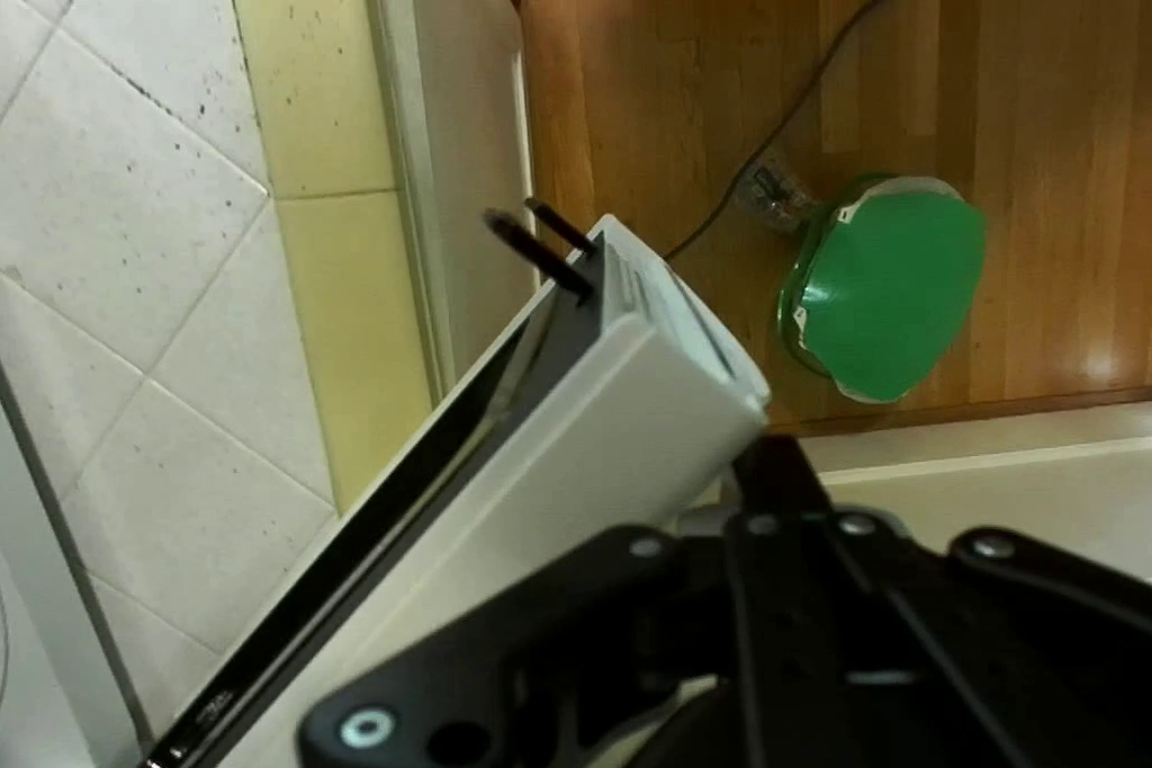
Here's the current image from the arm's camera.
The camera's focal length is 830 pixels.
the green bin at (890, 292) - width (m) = 0.22
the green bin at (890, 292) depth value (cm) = 105
